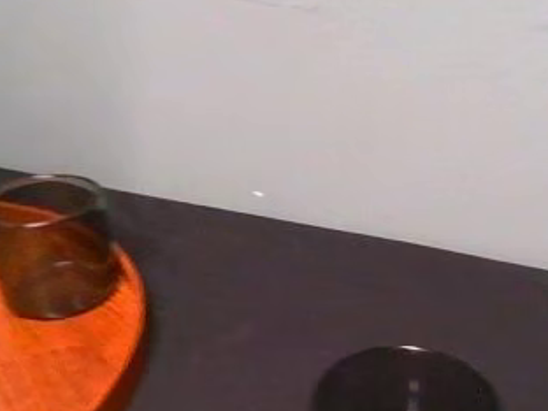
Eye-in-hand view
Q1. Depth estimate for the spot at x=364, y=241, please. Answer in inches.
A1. roughly 18.1 inches

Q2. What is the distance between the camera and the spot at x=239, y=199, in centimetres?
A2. roughly 52.0 centimetres

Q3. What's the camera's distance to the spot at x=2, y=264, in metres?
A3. roughly 0.378 metres

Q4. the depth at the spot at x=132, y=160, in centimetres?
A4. roughly 55.4 centimetres

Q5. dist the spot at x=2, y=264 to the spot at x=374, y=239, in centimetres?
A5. roughly 22.9 centimetres

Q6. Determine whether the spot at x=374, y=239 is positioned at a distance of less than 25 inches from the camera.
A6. yes

